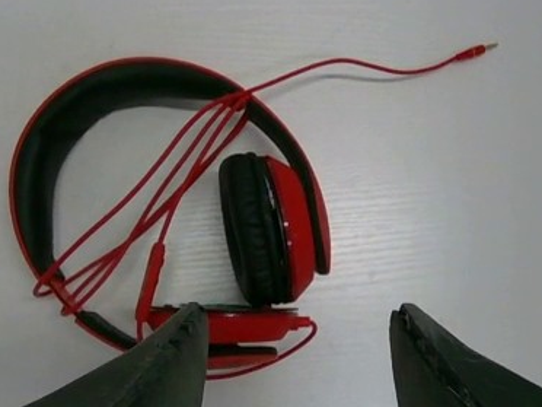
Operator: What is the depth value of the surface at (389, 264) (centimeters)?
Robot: About 38.4 cm
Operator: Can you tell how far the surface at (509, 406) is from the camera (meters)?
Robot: About 0.075 m
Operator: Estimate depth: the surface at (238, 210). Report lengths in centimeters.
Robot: About 29.9 cm
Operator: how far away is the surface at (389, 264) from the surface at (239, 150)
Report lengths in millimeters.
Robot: About 126 mm
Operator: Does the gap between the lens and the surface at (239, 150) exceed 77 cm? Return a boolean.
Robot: False
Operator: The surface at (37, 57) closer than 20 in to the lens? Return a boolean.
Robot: True
